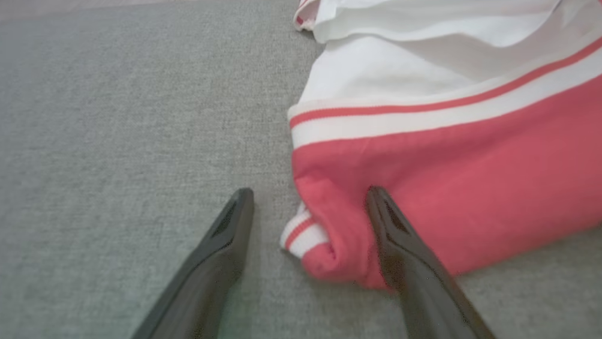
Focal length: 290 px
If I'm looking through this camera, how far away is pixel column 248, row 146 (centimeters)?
11.7 centimeters
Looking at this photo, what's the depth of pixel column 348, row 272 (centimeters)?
7.9 centimeters
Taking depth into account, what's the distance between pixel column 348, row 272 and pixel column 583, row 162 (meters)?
0.088 meters
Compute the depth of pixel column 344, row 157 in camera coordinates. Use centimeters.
9.7 centimeters
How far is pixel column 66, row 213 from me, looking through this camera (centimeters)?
10.4 centimeters
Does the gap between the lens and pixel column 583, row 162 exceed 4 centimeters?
yes
